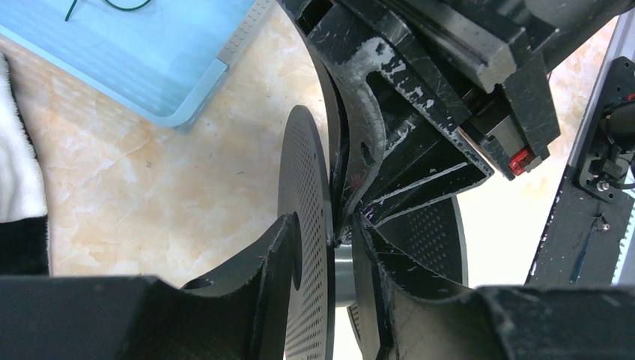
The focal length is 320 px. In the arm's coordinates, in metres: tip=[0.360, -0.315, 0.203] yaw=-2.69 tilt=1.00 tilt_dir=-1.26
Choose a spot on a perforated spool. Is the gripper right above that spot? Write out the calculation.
Perforated spool: at (302, 187)
Going straight down, the gripper lands at: (286, 219)
Offset right in the image ≈ -0.004 m
Offset up in the image ≈ 0.019 m
Image right, in the arm's axes = (cos(yaw), sin(yaw)) = (cos(-2.69), sin(-2.69)) = (-0.900, -0.436)
Image up, in the arm's axes = (-sin(yaw), cos(yaw)) = (0.436, -0.900)
Move = offset right * image right + offset up * image up = -0.004 * (-0.900, -0.436) + 0.019 * (0.436, -0.900) = (0.012, -0.015) m
Goal = tip + move = (0.360, -0.315) + (0.012, -0.015) = (0.372, -0.330) m
Distance to move = sqrt(0.012^2 + (-0.015)^2) = 0.019 m
Lined up (within 0.02 m)? 0.019 < 0.02, so yes
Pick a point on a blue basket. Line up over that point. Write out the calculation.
Blue basket: at (153, 54)
Going straight down, the gripper lands at: (286, 219)
Offset right in the image ≈ -0.130 m
Offset up in the image ≈ 0.155 m
Image right, in the arm's axes = (cos(yaw), sin(yaw)) = (cos(-2.69), sin(-2.69)) = (-0.900, -0.436)
Image up, in the arm's axes = (-sin(yaw), cos(yaw)) = (0.436, -0.900)
Move = offset right * image right + offset up * image up = -0.130 * (-0.900, -0.436) + 0.155 * (0.436, -0.900) = (0.185, -0.083) m
Goal = tip + move = (0.360, -0.315) + (0.185, -0.083) = (0.545, -0.398) m
Distance to move = sqrt(0.185^2 + (-0.083)^2) = 0.203 m
Lined up before moving (within 0.02 m)? 0.203 >= 0.02, so no
